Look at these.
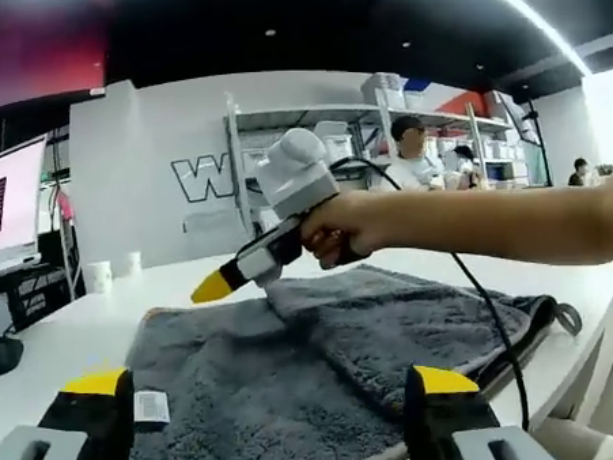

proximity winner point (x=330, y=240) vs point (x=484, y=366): Point (x=484, y=366)
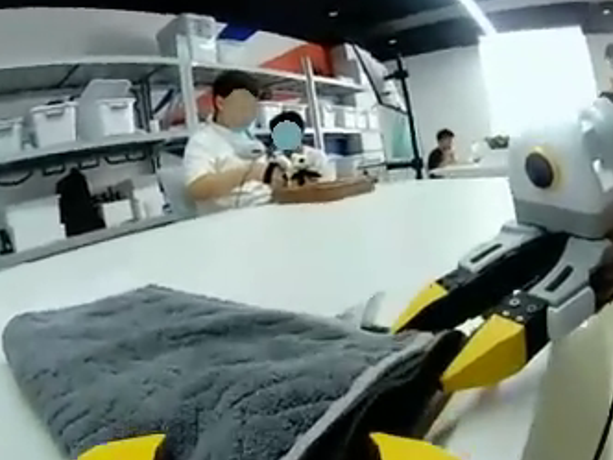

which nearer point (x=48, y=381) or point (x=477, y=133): Point (x=48, y=381)
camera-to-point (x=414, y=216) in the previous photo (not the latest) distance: 0.25 meters
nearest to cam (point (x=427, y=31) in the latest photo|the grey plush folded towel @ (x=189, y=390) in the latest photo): The grey plush folded towel @ (x=189, y=390) in the latest photo
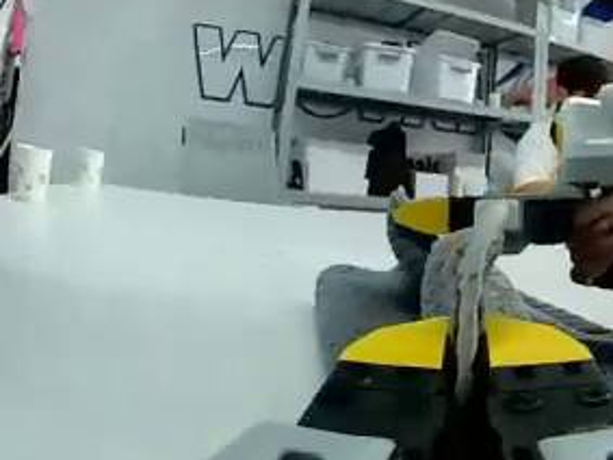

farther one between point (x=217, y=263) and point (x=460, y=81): Point (x=460, y=81)
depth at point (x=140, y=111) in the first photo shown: 2.16 meters
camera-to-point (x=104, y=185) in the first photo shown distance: 2.04 meters
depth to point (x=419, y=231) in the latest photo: 0.30 meters
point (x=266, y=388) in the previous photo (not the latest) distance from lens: 0.13 meters
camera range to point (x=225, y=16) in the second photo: 3.50 meters
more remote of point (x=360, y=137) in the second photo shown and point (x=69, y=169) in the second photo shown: Point (x=360, y=137) in the second photo shown
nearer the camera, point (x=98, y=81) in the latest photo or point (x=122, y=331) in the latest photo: Point (x=122, y=331) in the latest photo
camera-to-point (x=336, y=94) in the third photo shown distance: 2.36 meters
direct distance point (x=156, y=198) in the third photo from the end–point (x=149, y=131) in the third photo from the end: 0.63 meters
